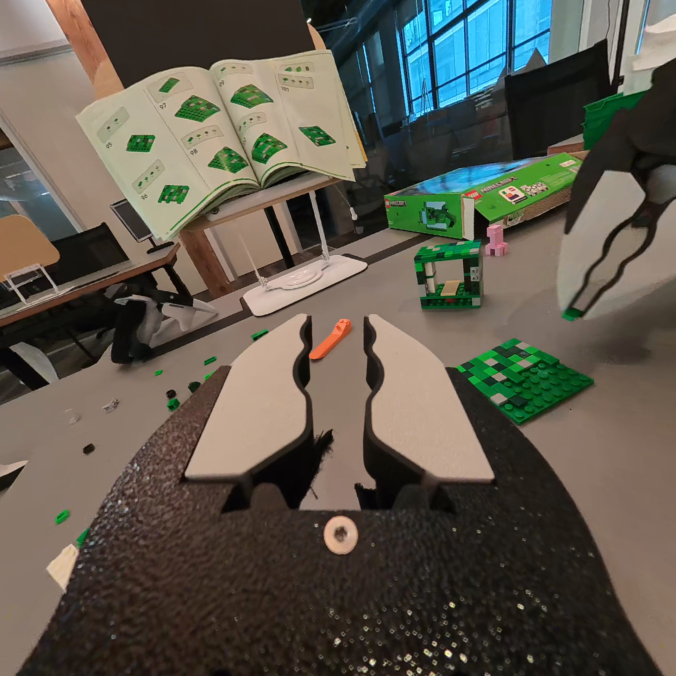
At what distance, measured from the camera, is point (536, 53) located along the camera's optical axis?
9.858 feet

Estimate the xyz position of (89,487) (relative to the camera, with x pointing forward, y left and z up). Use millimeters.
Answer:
(251, 220, -132)

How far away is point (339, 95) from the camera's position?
0.469 m

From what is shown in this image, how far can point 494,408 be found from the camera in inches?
3.13

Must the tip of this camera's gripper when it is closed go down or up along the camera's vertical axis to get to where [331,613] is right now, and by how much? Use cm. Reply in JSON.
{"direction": "down", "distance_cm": 4.9}

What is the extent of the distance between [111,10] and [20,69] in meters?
3.736

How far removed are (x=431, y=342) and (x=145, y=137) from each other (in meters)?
0.458

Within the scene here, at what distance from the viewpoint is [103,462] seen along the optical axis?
27.5cm

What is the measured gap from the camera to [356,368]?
0.284 metres

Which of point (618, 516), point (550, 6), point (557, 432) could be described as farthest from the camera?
point (550, 6)

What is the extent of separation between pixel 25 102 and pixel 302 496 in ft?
13.958

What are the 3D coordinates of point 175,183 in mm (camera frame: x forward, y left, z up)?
(384, 220, 209)

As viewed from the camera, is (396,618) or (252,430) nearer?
(396,618)

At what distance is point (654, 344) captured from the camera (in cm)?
20.8

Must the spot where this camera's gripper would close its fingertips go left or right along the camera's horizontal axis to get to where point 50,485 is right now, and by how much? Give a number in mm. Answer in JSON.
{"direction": "left", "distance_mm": 272}

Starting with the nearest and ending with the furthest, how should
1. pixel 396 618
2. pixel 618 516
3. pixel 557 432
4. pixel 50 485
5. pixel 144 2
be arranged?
pixel 396 618 < pixel 618 516 < pixel 557 432 < pixel 50 485 < pixel 144 2

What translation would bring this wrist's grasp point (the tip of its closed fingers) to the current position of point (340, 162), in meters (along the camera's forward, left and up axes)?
(0.317, -0.003, 0.276)

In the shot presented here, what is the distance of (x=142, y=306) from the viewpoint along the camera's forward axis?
45.5cm

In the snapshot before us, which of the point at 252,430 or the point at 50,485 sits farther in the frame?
the point at 50,485

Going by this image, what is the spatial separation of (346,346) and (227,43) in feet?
1.559

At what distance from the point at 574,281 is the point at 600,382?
72 millimetres

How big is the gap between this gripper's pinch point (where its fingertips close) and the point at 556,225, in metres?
0.468

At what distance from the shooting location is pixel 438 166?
359.2 centimetres

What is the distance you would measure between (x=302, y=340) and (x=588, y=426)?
18.6 cm

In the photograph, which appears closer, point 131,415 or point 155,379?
point 131,415

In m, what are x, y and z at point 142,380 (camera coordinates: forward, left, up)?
(0.397, 0.274, -0.060)

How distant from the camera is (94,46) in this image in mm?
1679
